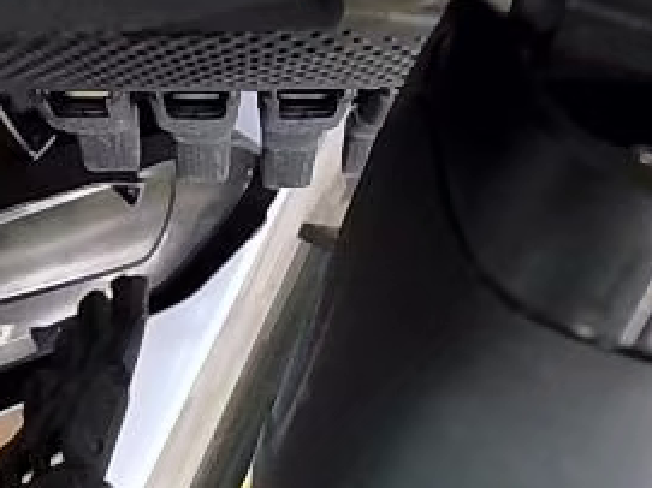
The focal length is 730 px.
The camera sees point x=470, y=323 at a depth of 2.5 inches.
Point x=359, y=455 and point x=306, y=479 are 0.3 inches apart.
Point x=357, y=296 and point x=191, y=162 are 4.6 inches apart.
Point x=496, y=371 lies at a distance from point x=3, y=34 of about 2.5 inches.
